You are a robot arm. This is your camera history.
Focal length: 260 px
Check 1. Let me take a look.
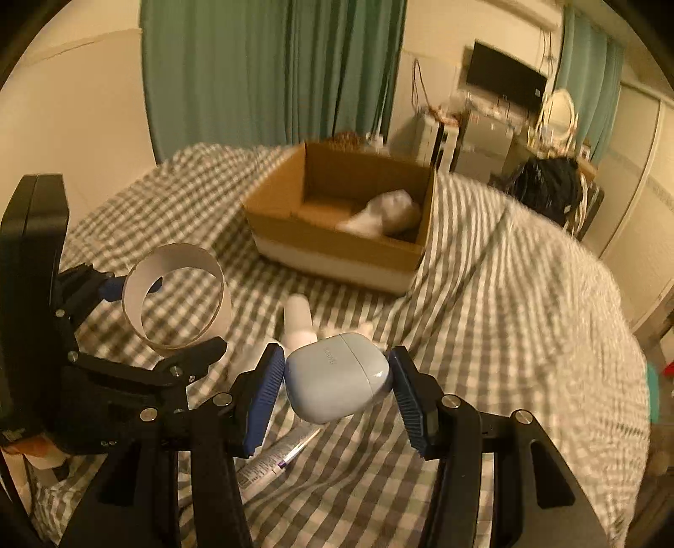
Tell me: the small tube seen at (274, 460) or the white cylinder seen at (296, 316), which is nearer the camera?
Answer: the small tube
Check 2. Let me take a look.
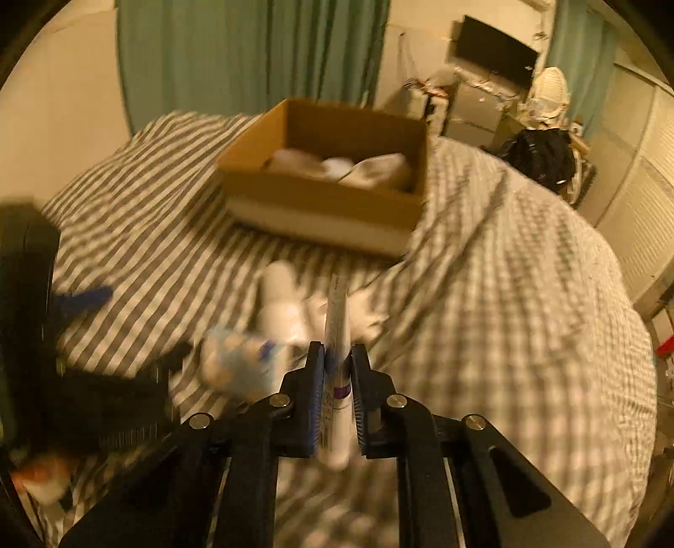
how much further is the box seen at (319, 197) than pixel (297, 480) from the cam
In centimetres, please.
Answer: around 9.9 cm
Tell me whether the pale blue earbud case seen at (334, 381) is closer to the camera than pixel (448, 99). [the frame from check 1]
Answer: yes
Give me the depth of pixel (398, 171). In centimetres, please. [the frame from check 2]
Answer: around 30.0 cm
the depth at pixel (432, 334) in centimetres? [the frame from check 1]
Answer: around 27.4 cm
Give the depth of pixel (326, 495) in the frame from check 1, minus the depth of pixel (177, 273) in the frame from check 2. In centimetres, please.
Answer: -11.2 cm
